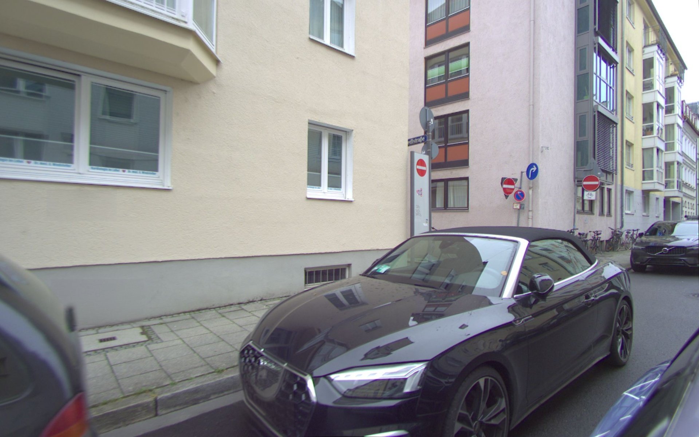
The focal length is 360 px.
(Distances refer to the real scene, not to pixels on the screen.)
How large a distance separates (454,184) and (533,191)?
11.0 ft

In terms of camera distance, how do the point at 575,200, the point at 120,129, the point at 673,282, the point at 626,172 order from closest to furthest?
the point at 120,129 < the point at 673,282 < the point at 575,200 < the point at 626,172

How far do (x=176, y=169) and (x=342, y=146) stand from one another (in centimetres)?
326

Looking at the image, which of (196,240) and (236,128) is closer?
(196,240)

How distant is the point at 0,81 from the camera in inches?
163

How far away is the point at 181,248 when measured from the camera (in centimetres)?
508

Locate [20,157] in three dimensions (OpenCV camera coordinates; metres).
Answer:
(-3.72, -0.63, 4.14)

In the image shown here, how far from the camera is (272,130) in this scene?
5988 millimetres

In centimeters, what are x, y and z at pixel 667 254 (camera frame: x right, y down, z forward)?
(968, 115, 1085)

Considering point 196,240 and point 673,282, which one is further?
point 673,282

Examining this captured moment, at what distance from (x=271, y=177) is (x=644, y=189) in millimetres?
25255

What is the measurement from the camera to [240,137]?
563 centimetres

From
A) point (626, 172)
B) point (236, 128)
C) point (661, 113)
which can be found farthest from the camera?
point (661, 113)

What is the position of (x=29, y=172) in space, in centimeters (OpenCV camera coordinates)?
(-363, -47, 416)

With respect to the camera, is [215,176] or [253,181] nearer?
[215,176]

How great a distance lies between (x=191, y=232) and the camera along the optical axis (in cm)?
517

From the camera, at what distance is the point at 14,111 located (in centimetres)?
416

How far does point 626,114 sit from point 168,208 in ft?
75.7

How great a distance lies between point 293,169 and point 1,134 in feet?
12.2

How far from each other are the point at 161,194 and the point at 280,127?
2174 millimetres

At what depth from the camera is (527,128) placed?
12970 mm

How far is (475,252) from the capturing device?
4.05 m

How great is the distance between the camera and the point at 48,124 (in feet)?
14.2
